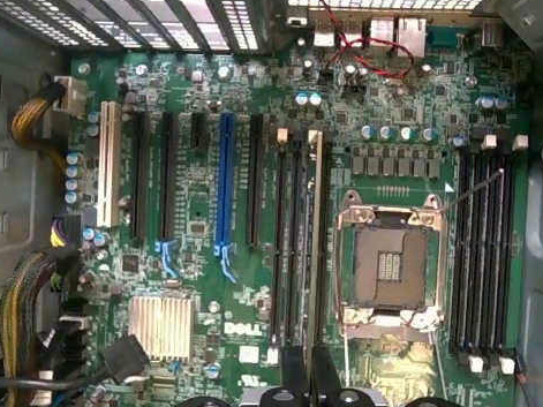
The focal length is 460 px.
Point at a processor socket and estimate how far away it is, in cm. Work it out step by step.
Location: (386, 261)
Opposite edges: (387, 332), (392, 207)
Size in the image = √((392 − 387)² + (332 − 207)²) = 125 px
Physical size ≈ 8.5 cm
Distance from the camera = focal length × physical size / size in the image = 460 × 8.5 / 125 = 31.3 cm
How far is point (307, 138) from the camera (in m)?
0.313
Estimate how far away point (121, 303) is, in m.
0.326
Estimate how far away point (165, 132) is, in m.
0.313
